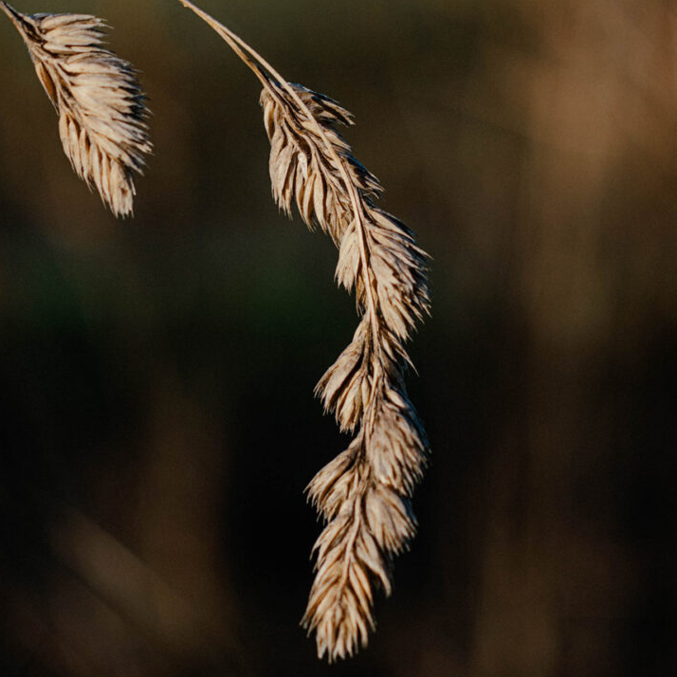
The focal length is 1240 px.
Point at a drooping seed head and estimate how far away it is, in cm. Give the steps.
Position in the image: (90, 102)
Opposite edges: (52, 13), (130, 212)
Apparent size = sqrt((130 - 52)^2 + (212 - 13)^2) = 214 px
Physical size ≈ 2.1 cm
Distance = focal length * physical size / apparent size = 1240 * 2.1 / 214 = 12.2 cm
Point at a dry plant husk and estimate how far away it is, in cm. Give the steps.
Position in the image: (360, 368)
Opposite edges: (327, 98), (365, 643)
Apparent size = sqrt((365 - 327)^2 + (643 - 98)^2) = 546 px
Physical size ≈ 5.3 cm
Distance = focal length * physical size / apparent size = 1240 * 5.3 / 546 = 12.0 cm
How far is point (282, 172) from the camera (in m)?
0.122
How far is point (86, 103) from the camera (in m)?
0.121
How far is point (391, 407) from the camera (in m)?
0.119
